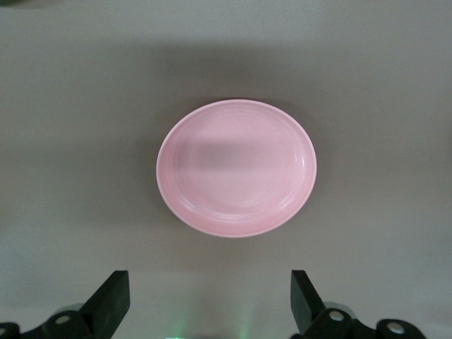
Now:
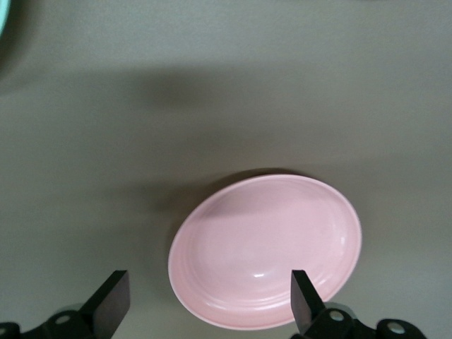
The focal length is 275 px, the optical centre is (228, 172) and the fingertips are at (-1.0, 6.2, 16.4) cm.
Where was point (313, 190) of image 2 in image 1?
[281, 121]
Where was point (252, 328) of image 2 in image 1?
[231, 235]
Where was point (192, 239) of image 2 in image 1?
[178, 150]
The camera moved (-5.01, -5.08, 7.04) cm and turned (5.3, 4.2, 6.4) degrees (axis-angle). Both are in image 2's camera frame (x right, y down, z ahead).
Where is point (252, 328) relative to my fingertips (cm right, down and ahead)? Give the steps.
Match in image 1: (231, 235)
Lens distortion: small
With the camera's turn undone = (231, 235) rotated by (-5.3, -4.2, -6.4) degrees = (219, 263)
Parallax in y = 263 - 328 = -65 px
Pixels from centre = 263 - 172 = 91 px
Depth = (focal length * move down - pixels from centre * move ahead) / parallax = (275 * (-5.08) - 91 * 7.04) / (-65) = (-1397 - 640.64) / (-65) = -2037.64 / (-65) = 31.3 cm
Right of the camera: about 2.8 cm
Down from the camera: about 17.9 cm
From the fingertips = (right, down, depth) - fingertips = (2.8, 17.9, 31.3) - (-1.0, 6.2, 16.4) = (3.8, 11.7, 14.9) cm
Between the fingers? no
